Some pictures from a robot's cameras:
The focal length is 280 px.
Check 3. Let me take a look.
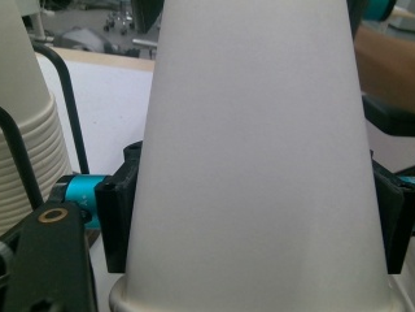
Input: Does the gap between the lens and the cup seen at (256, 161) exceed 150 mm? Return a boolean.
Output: False
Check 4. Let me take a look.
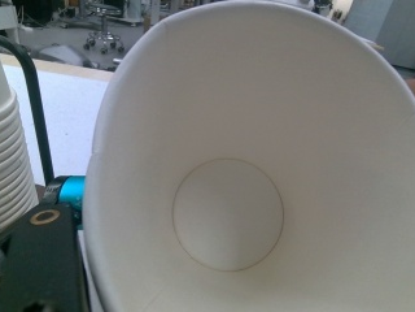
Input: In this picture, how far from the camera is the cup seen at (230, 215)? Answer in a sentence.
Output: The depth at the cup seen at (230, 215) is 126 mm.
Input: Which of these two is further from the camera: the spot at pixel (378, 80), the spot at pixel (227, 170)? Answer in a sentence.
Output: Ranking the spot at pixel (378, 80) and the spot at pixel (227, 170) by depth, the farther comes out as the spot at pixel (227, 170).
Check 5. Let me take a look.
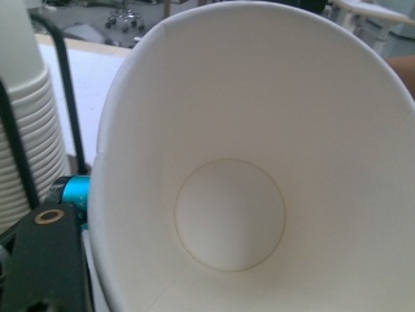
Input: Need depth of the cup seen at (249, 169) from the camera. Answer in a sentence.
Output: The camera's distance to the cup seen at (249, 169) comes out to 132 mm.
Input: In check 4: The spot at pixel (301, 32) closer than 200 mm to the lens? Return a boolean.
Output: True
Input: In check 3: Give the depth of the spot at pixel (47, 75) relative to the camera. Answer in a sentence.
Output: Seen from the camera, the spot at pixel (47, 75) lies at a depth of 455 mm.
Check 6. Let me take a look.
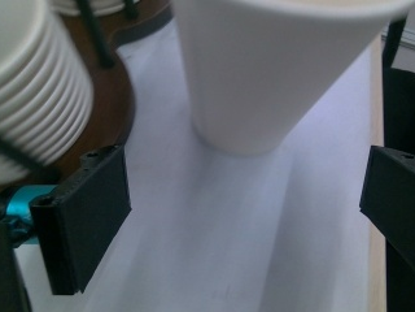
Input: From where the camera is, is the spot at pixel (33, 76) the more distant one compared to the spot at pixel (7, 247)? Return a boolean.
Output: True
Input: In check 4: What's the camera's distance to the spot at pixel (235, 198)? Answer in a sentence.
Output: Measured from the camera, the spot at pixel (235, 198) is 129 mm away.
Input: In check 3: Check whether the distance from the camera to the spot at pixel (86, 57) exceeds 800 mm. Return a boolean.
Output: False
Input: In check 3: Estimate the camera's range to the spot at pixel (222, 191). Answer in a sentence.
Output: Measured from the camera, the spot at pixel (222, 191) is 65 mm away.
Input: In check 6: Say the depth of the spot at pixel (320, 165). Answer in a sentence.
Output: The image puts the spot at pixel (320, 165) at a depth of 144 mm.
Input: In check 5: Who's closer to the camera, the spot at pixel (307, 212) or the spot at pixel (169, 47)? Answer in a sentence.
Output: Weighing the spot at pixel (307, 212) against the spot at pixel (169, 47) for camera distance, the nearer is the spot at pixel (169, 47).
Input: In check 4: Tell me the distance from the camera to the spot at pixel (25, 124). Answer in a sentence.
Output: The range from the camera to the spot at pixel (25, 124) is 347 mm.
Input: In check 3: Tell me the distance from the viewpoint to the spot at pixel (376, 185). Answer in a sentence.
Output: From the lens, the spot at pixel (376, 185) is about 78 mm away.
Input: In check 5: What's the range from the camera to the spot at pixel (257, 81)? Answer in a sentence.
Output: The distance between the lens and the spot at pixel (257, 81) is 97 mm.
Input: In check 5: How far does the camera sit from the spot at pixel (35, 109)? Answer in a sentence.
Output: Looking through the camera, the spot at pixel (35, 109) is about 153 mm away.
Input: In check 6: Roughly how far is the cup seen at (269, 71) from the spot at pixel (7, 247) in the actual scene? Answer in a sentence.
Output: The 3D distance between the cup seen at (269, 71) and the spot at pixel (7, 247) comes to 74 mm.
